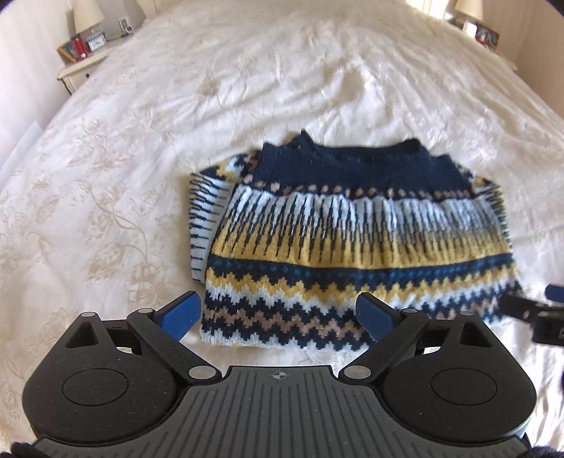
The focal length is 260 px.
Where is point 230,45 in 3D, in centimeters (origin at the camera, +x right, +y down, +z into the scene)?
(-13.5, -52.1, 57.9)

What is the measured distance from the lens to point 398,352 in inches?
2.61

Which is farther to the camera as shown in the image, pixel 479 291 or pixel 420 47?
pixel 420 47

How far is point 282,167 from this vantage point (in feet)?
1.074

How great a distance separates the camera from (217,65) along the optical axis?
51.2cm

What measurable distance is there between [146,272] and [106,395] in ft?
0.831

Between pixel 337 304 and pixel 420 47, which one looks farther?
pixel 420 47

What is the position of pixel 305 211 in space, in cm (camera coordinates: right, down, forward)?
(2.9, -2.5, 28.7)

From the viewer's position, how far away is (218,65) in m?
0.510

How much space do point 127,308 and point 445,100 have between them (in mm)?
692

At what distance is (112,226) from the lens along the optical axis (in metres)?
0.297

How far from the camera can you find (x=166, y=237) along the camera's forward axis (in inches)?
11.53

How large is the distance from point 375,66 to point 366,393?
69.1cm

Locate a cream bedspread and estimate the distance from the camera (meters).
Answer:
[282,88], 0.445 meters

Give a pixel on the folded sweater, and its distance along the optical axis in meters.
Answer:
(353, 240), 0.268 meters

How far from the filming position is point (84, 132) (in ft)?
1.325

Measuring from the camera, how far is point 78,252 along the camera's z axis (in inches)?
10.79

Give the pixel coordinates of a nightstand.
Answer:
[83,63]

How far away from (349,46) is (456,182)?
54.2cm

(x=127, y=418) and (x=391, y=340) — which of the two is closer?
(x=127, y=418)
